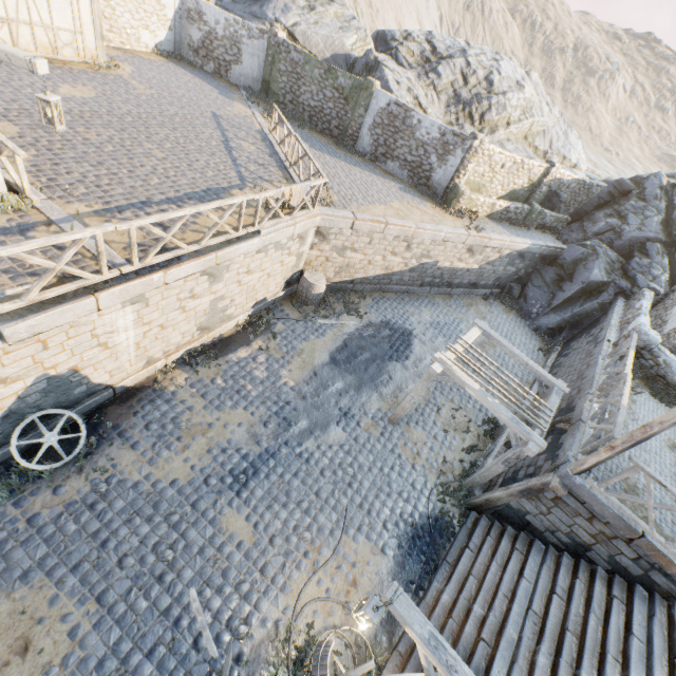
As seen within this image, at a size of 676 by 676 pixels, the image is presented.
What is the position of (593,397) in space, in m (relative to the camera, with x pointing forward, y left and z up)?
(9.17, -6.92, -1.62)

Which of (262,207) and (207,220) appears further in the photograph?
(262,207)

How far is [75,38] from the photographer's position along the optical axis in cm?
1363

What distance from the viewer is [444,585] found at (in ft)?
25.5

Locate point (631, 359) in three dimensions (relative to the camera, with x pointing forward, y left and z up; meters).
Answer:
(9.25, -8.02, -0.59)

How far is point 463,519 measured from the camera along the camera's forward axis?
9.08m

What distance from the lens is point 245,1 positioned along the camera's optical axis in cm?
2064

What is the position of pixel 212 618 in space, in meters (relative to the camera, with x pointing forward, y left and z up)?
(6.23, 2.31, -5.17)

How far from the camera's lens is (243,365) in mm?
10352

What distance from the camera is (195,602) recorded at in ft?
20.6

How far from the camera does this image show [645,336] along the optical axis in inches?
436

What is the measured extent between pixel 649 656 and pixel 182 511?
363 inches

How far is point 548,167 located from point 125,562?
2387cm

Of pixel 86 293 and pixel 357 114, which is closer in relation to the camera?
pixel 86 293

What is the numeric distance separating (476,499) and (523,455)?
2.00 metres

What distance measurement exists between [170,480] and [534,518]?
860cm

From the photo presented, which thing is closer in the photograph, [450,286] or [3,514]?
[3,514]

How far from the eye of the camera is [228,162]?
40.2 ft

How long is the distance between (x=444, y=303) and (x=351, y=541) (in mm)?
12312

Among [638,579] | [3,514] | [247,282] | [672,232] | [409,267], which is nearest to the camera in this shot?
[3,514]

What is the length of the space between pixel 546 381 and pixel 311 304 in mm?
8350

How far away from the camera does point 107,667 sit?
214 inches

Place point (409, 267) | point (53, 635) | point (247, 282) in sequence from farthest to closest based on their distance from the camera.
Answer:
point (409, 267)
point (247, 282)
point (53, 635)
